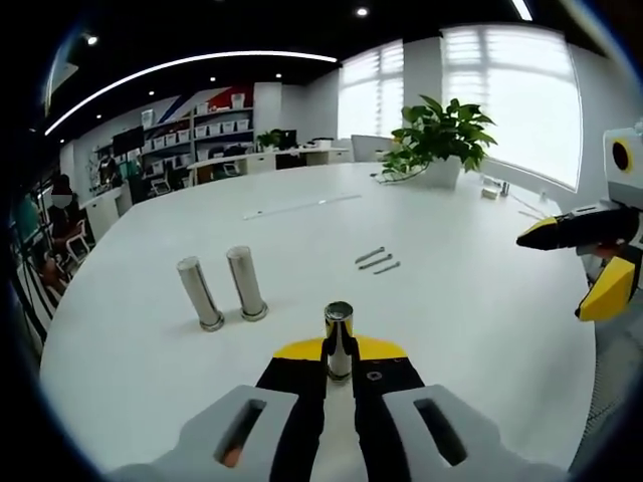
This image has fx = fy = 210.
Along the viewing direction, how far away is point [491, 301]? Approx. 182 millimetres
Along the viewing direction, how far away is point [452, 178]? Approx. 685 millimetres
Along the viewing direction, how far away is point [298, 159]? Approx. 3743 millimetres
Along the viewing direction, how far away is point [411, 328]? Approx. 164 millimetres
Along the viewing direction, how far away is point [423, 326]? Approx. 164 millimetres
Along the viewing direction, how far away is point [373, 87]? Approx. 2985 millimetres
